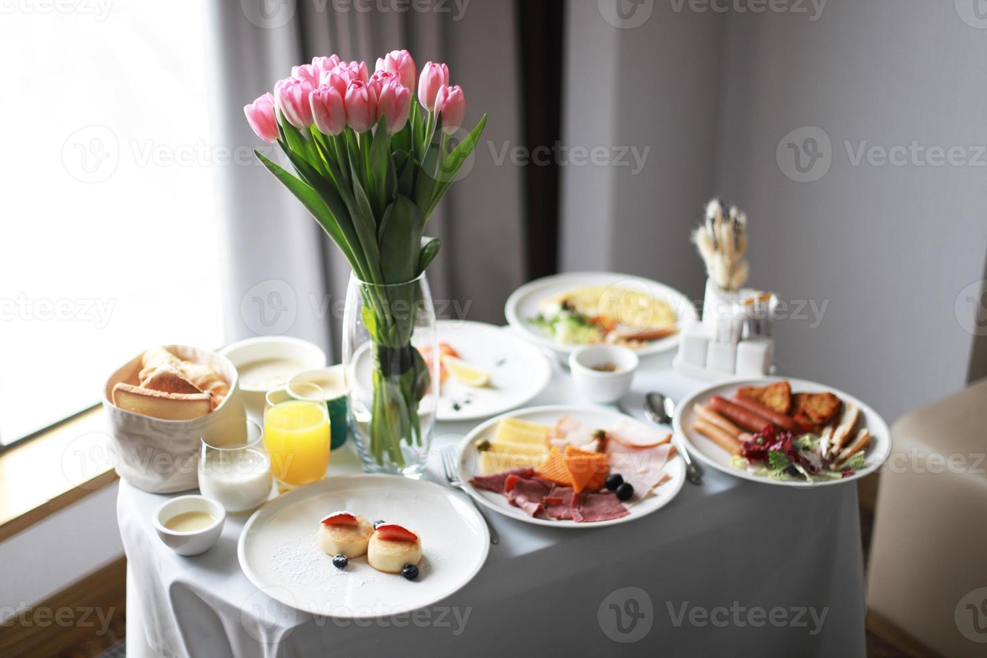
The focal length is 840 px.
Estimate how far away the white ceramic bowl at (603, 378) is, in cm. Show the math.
Edge pixels: (568, 363), (638, 363)
Real size ≈ 13.9 cm
Size in pixels = 638 - 568 = 70 px
Depth = focal length * real size / size in pixels = 840 * 13.9 / 70 = 166.8 cm
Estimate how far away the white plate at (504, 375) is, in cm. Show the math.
Edge pixels: (441, 372), (552, 372)
Real size ≈ 23.9 cm
Size in pixels = 552 - 441 = 111 px
Depth = focal length * real size / size in pixels = 840 * 23.9 / 111 = 180.9 cm
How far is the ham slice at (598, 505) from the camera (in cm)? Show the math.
Edge pixels: (576, 509), (624, 505)
Real size ≈ 7.7 cm
Size in pixels = sqrt((624 - 576)^2 + (509 - 505)^2) = 48 px
Depth = focal length * real size / size in pixels = 840 * 7.7 / 48 = 134.8 cm
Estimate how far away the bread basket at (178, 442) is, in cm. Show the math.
Edge pixels: (170, 344), (170, 494)
Real size ≈ 24.0 cm
Size in pixels = 494 - 344 = 150 px
Depth = focal length * real size / size in pixels = 840 * 24.0 / 150 = 134.4 cm
